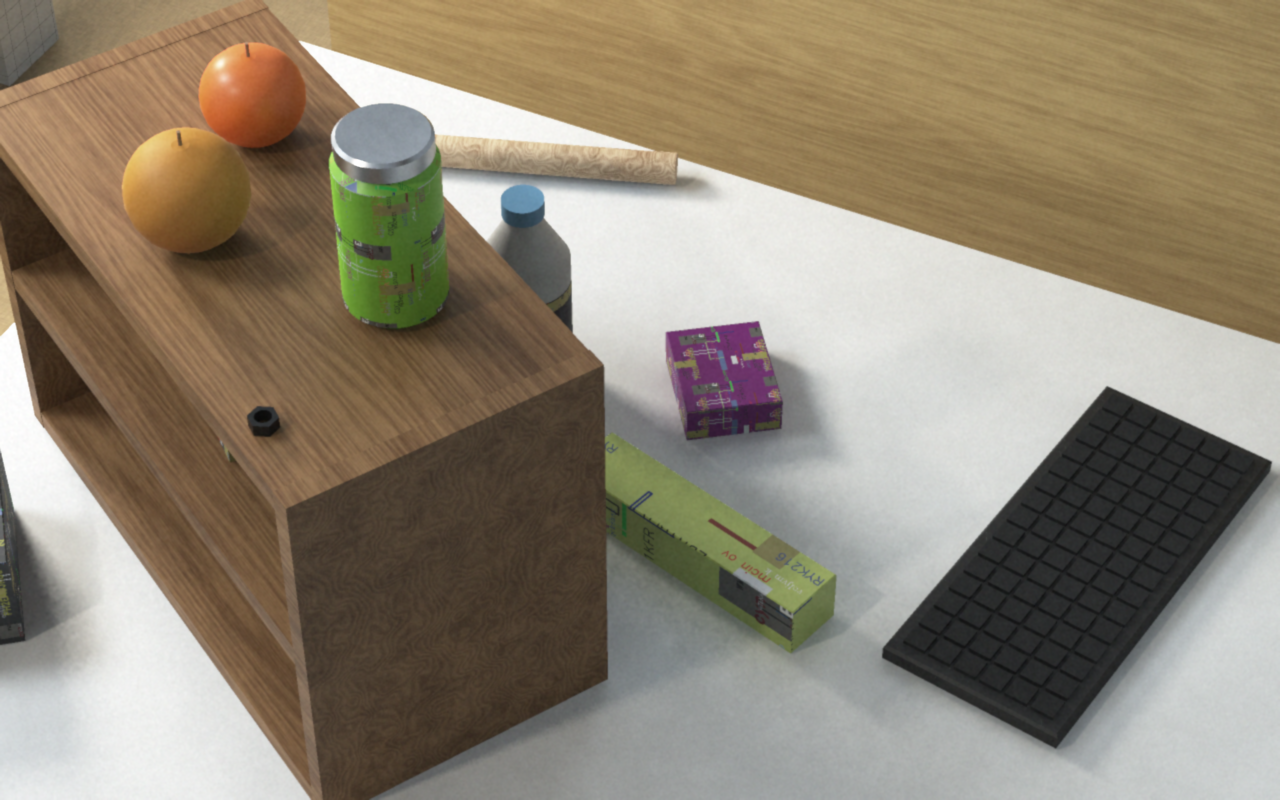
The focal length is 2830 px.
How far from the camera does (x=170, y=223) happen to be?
5.467 ft

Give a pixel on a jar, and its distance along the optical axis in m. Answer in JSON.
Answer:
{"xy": [389, 215], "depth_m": 1.593}

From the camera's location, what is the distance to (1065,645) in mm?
1835

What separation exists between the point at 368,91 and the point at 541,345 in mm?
680

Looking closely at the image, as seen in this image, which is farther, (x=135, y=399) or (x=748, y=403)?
(x=748, y=403)

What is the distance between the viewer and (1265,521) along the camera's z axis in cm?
193.7

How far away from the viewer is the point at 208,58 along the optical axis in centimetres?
184.7

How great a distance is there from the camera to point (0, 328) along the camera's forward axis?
3.28 meters

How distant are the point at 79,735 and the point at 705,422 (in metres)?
0.48

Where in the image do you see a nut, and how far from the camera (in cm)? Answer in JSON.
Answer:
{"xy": [262, 416], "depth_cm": 160.5}

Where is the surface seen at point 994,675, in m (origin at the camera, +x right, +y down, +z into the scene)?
(0.228, 0.177, 1.817)

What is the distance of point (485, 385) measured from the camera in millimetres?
1628

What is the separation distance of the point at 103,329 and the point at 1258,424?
0.81m

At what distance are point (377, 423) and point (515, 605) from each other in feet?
0.60

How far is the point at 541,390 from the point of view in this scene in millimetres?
1624

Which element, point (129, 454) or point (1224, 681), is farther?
point (129, 454)

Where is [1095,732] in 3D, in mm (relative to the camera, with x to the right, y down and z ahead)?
(291, 212, 1806)

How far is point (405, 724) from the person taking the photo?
174.1 cm

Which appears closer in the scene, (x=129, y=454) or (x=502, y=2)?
(x=129, y=454)
